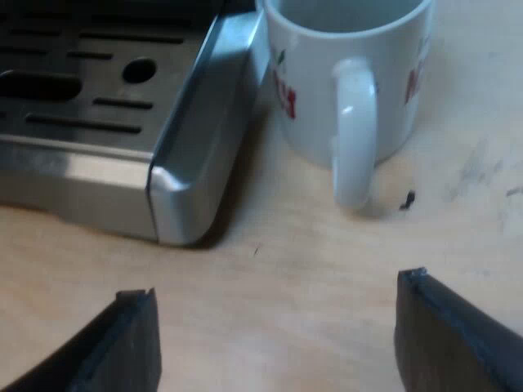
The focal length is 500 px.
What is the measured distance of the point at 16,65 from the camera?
11.37 inches

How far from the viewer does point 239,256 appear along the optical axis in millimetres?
270

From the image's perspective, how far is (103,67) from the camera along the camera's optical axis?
0.912ft

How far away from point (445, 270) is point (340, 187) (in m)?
0.070

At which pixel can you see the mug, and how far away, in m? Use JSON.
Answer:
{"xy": [352, 74], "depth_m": 0.217}

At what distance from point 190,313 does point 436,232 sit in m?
0.135

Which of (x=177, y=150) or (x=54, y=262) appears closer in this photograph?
(x=177, y=150)

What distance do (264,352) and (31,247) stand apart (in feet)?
0.490

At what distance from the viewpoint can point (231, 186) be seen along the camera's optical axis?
295 millimetres

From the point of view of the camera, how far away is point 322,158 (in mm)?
289

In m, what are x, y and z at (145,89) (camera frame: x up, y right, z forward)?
(0.061, -0.065, 0.265)

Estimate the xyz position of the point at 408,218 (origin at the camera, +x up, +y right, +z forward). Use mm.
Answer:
(-7, 75, 270)

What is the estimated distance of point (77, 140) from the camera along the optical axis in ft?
0.820

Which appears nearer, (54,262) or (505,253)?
(505,253)

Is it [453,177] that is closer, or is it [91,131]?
[91,131]

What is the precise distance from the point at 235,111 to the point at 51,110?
0.315 ft

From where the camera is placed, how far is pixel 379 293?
0.819 feet

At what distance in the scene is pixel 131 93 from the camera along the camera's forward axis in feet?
0.868
